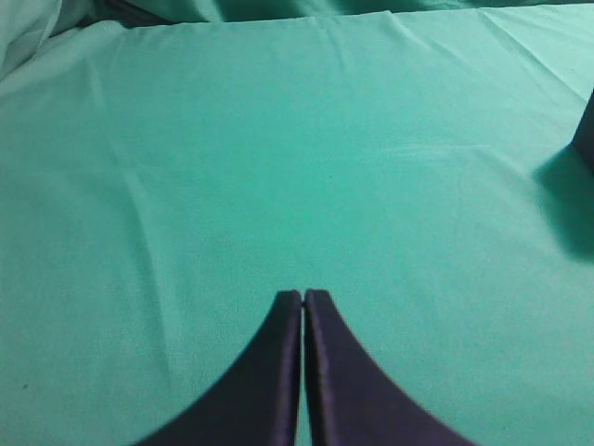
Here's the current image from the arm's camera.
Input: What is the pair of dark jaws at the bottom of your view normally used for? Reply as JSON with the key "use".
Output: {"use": "gripping and holding objects"}
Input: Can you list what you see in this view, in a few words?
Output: A cloth-like surface, gripper jaws, and part of a dark object at the right edge.
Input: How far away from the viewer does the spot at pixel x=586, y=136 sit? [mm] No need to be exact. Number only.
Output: 362
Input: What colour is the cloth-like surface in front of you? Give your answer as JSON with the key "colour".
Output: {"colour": "green"}
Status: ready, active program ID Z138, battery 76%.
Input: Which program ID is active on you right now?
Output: Z138
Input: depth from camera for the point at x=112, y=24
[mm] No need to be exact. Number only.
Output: 590
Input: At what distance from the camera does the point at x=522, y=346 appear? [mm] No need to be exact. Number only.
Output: 251
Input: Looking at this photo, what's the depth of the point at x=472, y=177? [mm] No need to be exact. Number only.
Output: 357
